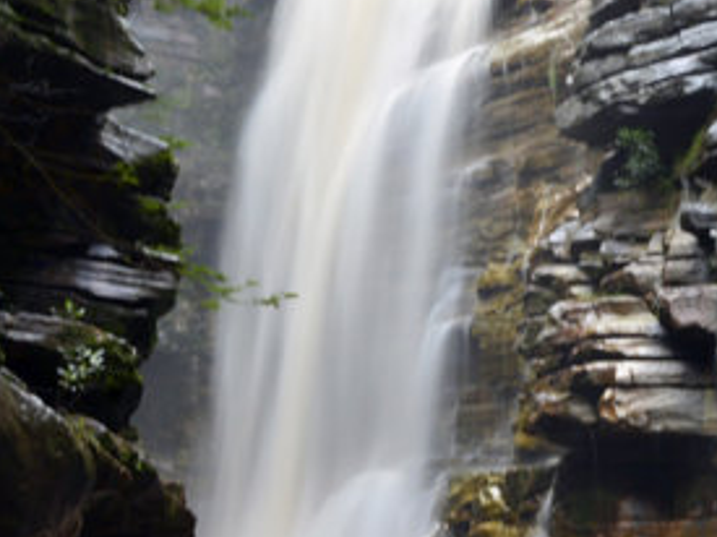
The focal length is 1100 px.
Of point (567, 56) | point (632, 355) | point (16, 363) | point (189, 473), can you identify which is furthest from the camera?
point (189, 473)

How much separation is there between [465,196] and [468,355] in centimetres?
403

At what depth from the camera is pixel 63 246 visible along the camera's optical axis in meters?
11.9

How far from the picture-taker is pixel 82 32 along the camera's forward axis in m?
11.5

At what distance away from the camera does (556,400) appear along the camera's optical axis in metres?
18.4

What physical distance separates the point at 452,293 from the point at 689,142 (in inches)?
275

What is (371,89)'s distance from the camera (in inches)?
1181

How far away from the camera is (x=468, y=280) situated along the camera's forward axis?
81.1 ft

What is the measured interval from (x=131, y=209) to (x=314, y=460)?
14.5 meters

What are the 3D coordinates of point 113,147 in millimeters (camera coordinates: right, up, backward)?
(-2452, 1223, -12225)

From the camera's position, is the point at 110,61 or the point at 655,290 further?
the point at 655,290

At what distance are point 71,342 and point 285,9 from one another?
89.2 feet

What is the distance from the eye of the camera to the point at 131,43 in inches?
471

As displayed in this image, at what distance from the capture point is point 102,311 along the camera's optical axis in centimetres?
1179

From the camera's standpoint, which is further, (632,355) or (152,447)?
(152,447)

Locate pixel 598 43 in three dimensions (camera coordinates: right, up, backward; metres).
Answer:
(4.49, 4.20, -20.48)

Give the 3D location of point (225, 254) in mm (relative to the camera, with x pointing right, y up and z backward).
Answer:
(-3622, 348, -32800)

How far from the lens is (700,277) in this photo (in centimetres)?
1711

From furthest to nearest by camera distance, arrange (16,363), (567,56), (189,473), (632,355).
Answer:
(189,473) > (567,56) > (632,355) > (16,363)

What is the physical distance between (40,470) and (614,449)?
14.1m

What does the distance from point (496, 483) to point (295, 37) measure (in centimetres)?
1910

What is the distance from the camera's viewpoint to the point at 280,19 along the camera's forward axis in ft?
120
